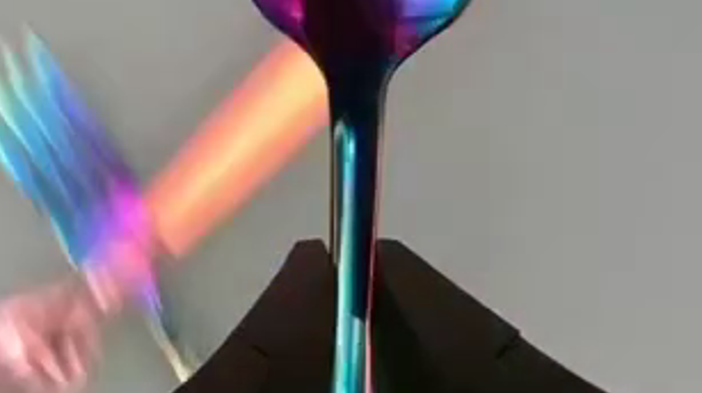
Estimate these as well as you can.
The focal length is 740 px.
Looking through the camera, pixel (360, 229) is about 101 millimetres away.
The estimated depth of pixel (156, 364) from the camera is 195 millimetres.
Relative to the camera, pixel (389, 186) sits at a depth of 204 millimetres.
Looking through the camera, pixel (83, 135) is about 186 millimetres away.
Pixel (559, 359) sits 218 millimetres from the camera.
